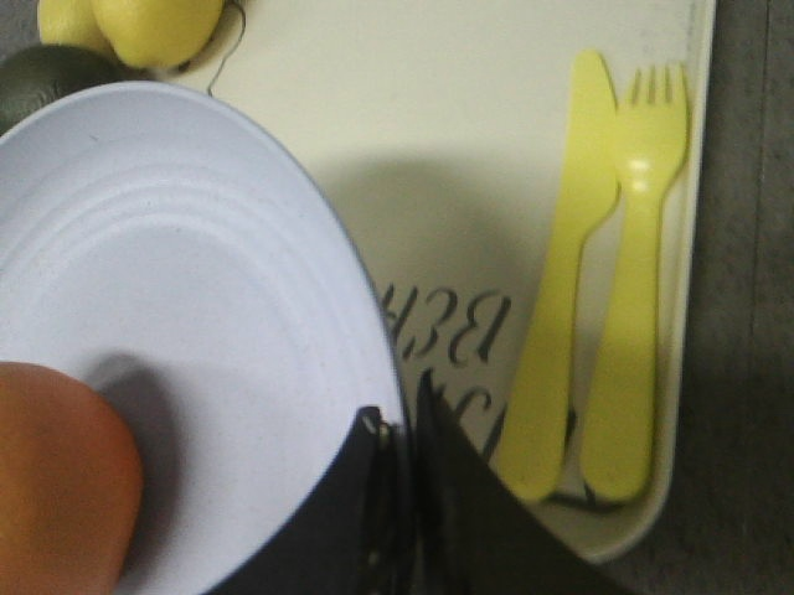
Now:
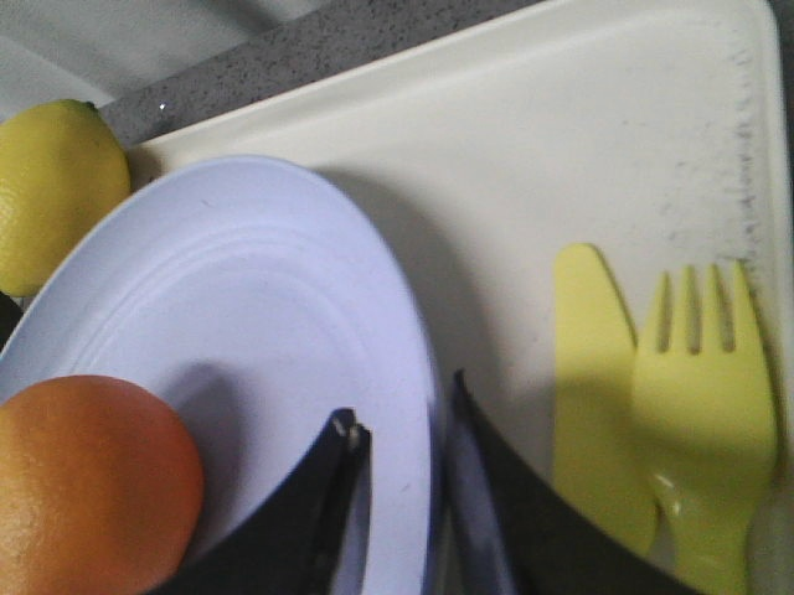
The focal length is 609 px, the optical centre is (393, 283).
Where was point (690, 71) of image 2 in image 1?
out of view
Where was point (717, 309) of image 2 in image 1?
[665, 87]
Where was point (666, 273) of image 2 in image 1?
[639, 69]
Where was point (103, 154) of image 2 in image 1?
out of view
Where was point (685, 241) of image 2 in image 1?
[652, 52]
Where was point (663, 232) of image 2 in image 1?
[640, 47]
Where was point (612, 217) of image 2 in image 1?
[610, 37]
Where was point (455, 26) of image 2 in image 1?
out of view
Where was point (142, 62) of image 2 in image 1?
out of view
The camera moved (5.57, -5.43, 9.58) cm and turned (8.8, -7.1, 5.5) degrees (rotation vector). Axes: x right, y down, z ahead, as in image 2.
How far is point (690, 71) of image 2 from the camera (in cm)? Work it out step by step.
In image 1: out of view, so can't triangulate
Estimated depth ≈ 15.7 cm
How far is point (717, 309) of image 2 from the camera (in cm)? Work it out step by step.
In image 1: (665, 87)
Lens distortion: small
Corrected for the turn = (665, 87) rotated by (-8.8, 7.1, -5.5) degrees = (731, 148)
Disparity in y = 148 − 309 = -161 px
Pixels from centre = 148 − 283 = -135 px
Depth = (focal length × move down − pixels from centre × move ahead) ÷ disparity = (609 × (-5.43) − (-135) × 9.58) ÷ (-161) = (-3306.87 − (-1293.3)) ÷ (-161) = -2013.57 ÷ (-161) = 12.5 cm
